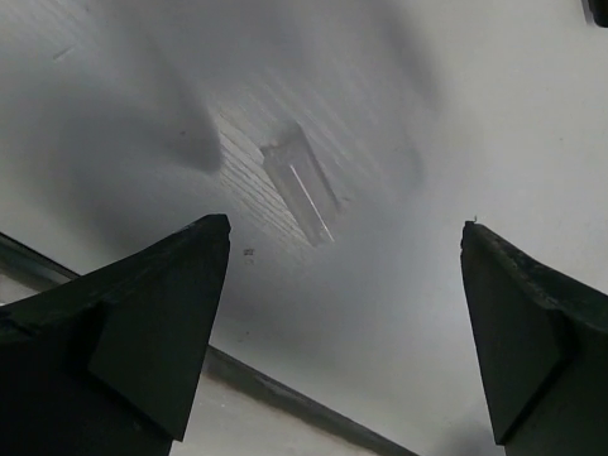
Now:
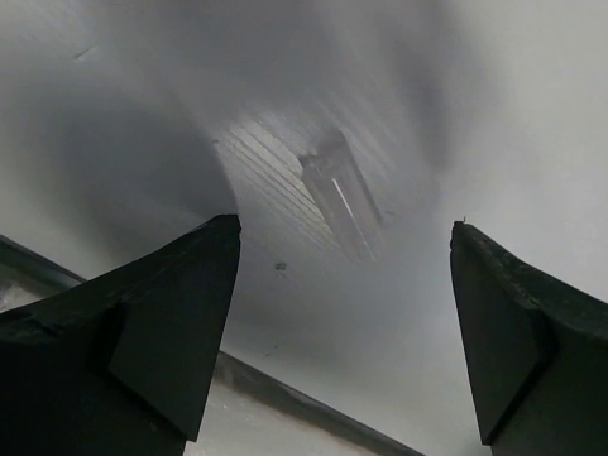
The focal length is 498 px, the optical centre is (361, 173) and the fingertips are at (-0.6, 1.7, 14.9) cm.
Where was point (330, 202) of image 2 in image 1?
[290, 189]
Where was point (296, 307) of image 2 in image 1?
[265, 293]
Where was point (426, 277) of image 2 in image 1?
[390, 262]
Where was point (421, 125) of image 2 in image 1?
[372, 117]
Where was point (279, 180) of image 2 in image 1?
[243, 169]
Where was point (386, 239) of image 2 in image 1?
[344, 224]
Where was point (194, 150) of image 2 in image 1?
[167, 141]
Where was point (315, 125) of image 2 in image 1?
[274, 118]
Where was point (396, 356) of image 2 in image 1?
[365, 343]
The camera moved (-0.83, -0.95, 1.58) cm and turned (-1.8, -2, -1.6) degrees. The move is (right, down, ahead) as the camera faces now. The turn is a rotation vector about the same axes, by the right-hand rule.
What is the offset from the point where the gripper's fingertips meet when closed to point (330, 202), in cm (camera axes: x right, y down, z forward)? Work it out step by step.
In image 1: (290, 189)
Lens distortion: small
Without the rotation = (290, 189) rotated by (1.8, 2, 1.6) degrees = (307, 172)
Shift in y = 172 - 202 = -30 px
Pixels from centre = 172 - 173 = -1 px
Depth = (focal length × move down - pixels from centre × move ahead) / shift = (498 × (-0.95) - (-1) × 1.58) / (-30) = (-473.1 - (-1.58)) / (-30) = -471.52 / (-30) = 15.7 cm
Right of the camera = (x - centre x) × depth / focal length = (330 - 361) × 15.7 / 498 = -1.0 cm
Down from the camera = (y - centre y) × depth / focal length = (202 - 173) × 15.7 / 498 = 0.9 cm
Offset = (right, down, depth) - fingertips = (-1.0, 0.9, 15.7) - (-0.6, 1.7, 14.9) = (-0.4, -0.8, 0.8) cm
If I closed now, would that point be between the fingertips? maybe
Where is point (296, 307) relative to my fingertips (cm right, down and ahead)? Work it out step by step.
In image 1: (265, 293)
Lens distortion: small
Without the rotation = (265, 293) rotated by (1.8, 2, 1.6) degrees = (280, 273)
Shift in y = 273 - 307 = -34 px
Pixels from centre = 273 - 173 = 100 px
Depth = (focal length × move down - pixels from centre × move ahead) / shift = (498 × (-0.95) - 100 × 1.58) / (-34) = (-473.1 - 158) / (-34) = -631.1 / (-34) = 18.6 cm
Right of the camera = (x - centre x) × depth / focal length = (296 - 361) × 18.6 / 498 = -2.4 cm
Down from the camera = (y - centre y) × depth / focal length = (307 - 173) × 18.6 / 498 = 5.0 cm
Offset = (right, down, depth) - fingertips = (-2.4, 5.0, 18.6) - (-0.6, 1.7, 14.9) = (-1.8, 3.3, 3.7) cm
If I closed now, would that point be between the fingertips? no
